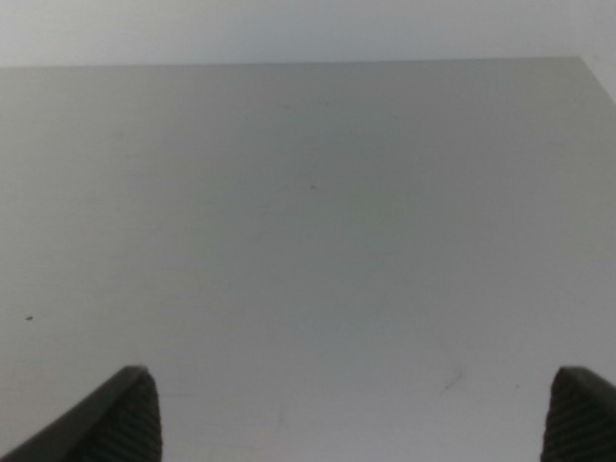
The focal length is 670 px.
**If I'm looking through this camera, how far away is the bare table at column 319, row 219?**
16.3 inches.

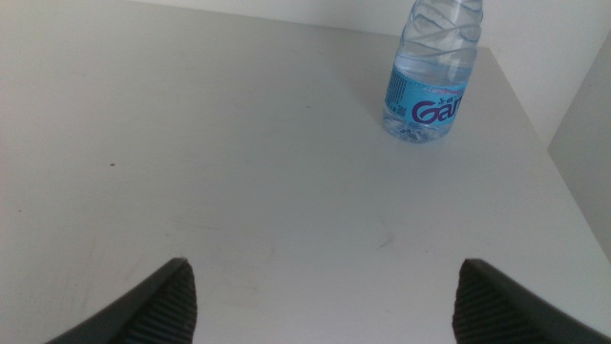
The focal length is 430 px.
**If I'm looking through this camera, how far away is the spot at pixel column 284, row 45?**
21.2 inches.

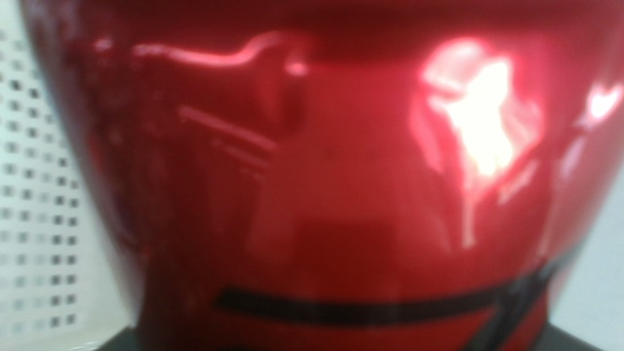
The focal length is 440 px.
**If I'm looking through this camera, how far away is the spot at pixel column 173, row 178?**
7.3 inches.

